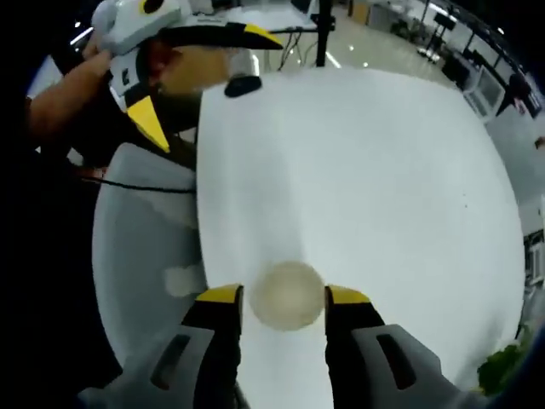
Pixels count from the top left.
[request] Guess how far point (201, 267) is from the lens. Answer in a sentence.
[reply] From the lens, point (201, 267) is about 299 mm away.
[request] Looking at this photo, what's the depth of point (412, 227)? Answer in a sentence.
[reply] Point (412, 227) has a depth from the camera of 269 mm.
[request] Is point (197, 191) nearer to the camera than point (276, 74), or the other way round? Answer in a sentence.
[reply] In this photo, of point (276, 74) and point (197, 191), the one closer to the camera is point (197, 191).
